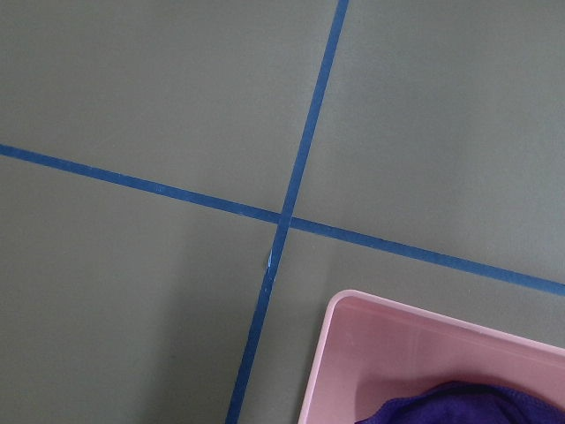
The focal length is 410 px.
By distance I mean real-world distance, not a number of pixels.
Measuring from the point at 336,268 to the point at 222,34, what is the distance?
258 millimetres

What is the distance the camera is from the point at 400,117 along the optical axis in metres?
0.388

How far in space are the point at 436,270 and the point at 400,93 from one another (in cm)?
17.0

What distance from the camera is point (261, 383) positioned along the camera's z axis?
34.9 centimetres

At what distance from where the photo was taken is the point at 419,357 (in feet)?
1.137

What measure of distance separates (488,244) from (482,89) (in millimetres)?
148

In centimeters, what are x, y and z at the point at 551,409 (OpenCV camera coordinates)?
(21.8, 16.2, 32.9)

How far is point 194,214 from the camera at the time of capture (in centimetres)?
37.8

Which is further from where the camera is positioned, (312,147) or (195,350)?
(312,147)

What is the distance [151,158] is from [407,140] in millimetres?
243

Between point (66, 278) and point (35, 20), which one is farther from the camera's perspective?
point (35, 20)

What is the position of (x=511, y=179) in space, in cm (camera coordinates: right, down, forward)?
(20.8, -2.8, 37.3)

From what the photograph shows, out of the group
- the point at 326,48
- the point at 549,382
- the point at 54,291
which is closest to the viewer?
the point at 549,382

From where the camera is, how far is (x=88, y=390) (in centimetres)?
35.3

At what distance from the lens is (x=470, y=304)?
0.354m

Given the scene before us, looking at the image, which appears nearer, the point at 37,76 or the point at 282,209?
the point at 282,209

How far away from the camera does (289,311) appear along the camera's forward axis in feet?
1.177

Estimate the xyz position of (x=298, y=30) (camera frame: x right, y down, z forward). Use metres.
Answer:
(0.015, -0.180, 0.408)

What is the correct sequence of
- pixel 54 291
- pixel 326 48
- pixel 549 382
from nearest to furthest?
pixel 549 382 < pixel 54 291 < pixel 326 48

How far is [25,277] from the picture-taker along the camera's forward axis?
0.373 metres

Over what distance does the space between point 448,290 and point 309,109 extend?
0.208 meters

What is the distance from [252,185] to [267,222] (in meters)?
0.037

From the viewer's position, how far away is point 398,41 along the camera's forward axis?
0.402m
